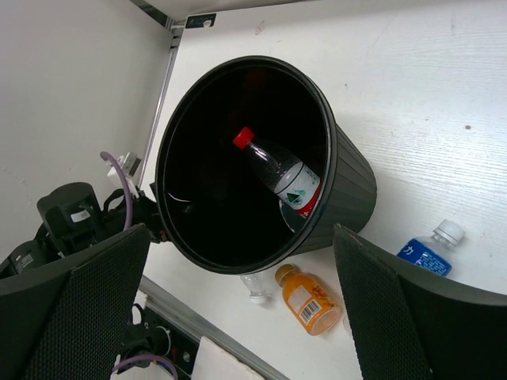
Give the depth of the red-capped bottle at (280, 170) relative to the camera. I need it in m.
0.449 meters.
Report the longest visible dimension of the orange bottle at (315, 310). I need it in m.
0.125 meters.
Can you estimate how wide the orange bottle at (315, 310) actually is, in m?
0.063 meters.
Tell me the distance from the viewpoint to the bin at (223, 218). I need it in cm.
44.7 centimeters.
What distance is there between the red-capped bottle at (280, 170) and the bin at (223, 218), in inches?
4.2 inches.
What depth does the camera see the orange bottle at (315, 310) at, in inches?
18.4 inches.
